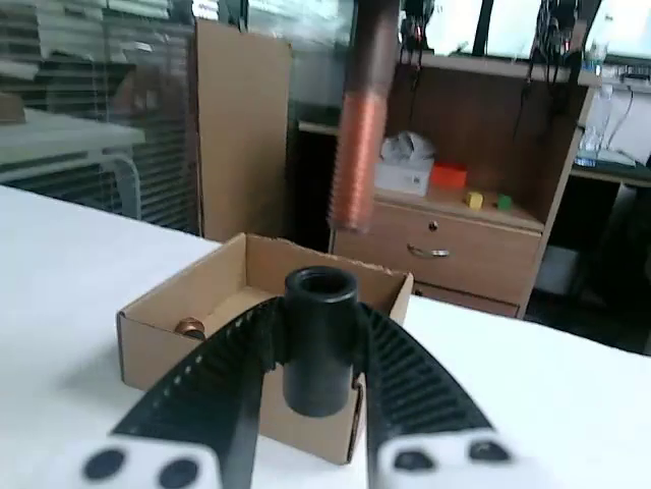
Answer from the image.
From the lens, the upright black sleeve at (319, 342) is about 0.122m away.
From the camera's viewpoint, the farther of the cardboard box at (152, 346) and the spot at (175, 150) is the spot at (175, 150).
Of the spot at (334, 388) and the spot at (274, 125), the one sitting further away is the spot at (274, 125).
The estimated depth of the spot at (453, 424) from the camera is 0.085m.
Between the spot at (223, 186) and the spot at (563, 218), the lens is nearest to the spot at (223, 186).
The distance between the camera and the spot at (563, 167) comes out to 1.032m.
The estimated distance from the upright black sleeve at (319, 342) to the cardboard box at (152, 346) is 0.182m.
